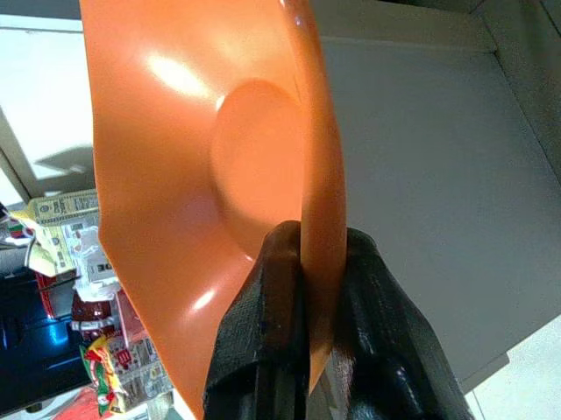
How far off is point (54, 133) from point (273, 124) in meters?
0.592

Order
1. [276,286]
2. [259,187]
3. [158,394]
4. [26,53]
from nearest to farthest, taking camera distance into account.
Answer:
[276,286], [259,187], [26,53], [158,394]

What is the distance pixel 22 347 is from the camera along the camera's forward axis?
0.790m

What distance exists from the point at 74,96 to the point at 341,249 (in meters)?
0.586

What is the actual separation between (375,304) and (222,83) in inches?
5.98

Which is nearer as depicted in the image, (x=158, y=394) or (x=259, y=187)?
(x=259, y=187)

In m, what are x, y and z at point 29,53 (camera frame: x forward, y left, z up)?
(0.430, 0.309, 0.191)

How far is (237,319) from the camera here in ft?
0.215

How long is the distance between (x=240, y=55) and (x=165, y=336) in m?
0.159

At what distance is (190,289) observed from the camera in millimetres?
214

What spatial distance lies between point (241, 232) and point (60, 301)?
755 mm

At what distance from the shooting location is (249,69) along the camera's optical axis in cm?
15.9

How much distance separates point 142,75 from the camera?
20.4 cm

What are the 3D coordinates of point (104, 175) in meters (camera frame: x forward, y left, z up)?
(0.225, 0.113, 0.022)

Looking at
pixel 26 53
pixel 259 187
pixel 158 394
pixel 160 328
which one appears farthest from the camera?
pixel 158 394

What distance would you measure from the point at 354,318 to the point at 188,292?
17.0 cm

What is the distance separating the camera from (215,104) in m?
0.194

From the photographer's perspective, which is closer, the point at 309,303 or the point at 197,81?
the point at 309,303

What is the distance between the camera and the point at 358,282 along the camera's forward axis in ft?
0.219

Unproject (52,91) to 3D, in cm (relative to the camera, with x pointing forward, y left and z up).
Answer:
(50.2, 32.8, 17.0)

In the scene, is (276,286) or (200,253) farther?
(200,253)

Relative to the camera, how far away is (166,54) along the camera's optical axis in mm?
192

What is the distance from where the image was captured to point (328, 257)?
70 millimetres
